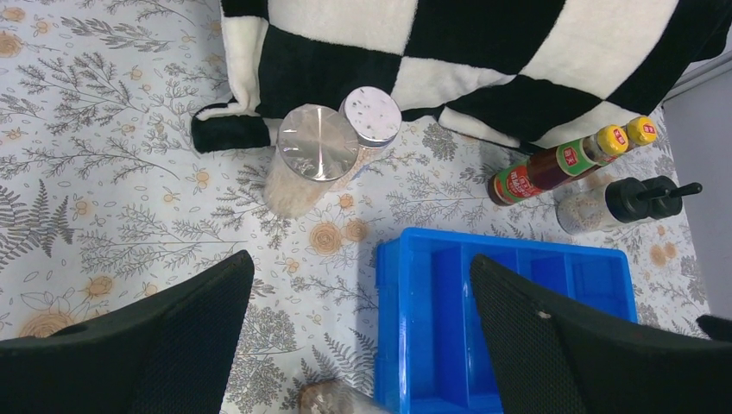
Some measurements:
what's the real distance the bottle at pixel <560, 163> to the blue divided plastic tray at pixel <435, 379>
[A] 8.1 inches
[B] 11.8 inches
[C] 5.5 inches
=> B
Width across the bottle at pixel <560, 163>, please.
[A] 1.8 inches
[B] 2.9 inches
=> A
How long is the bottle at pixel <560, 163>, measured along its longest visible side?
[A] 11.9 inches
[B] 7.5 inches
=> B
